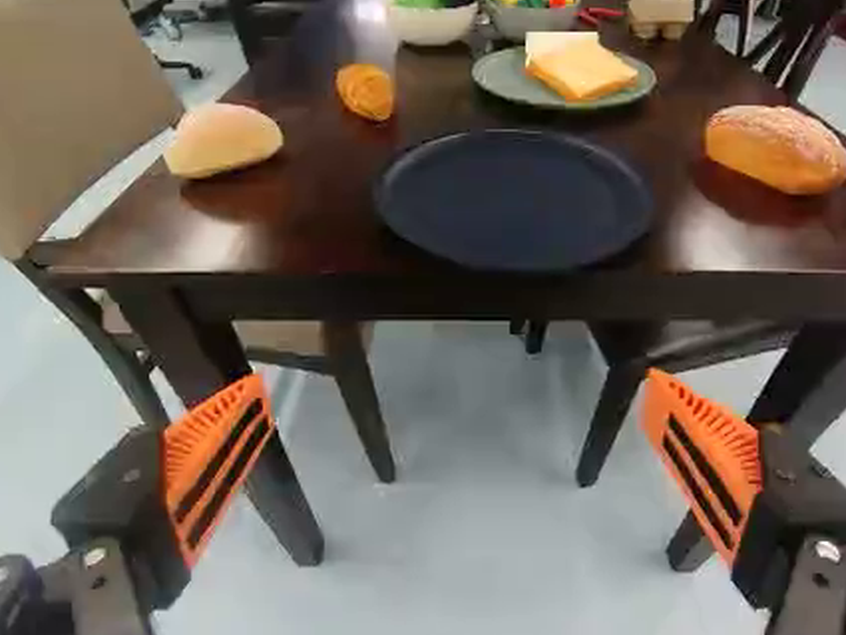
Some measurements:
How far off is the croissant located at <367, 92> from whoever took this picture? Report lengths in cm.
58.5 cm.
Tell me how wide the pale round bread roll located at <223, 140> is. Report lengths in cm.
Approximately 6.9 cm.
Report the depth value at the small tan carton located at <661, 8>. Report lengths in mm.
Around 824 mm.
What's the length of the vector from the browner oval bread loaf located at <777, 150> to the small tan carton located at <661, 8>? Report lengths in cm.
That's roughly 52.3 cm.
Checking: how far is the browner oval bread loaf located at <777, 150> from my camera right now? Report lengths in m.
Roughly 0.446 m.
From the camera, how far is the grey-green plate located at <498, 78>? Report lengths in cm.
68.7 cm or so.
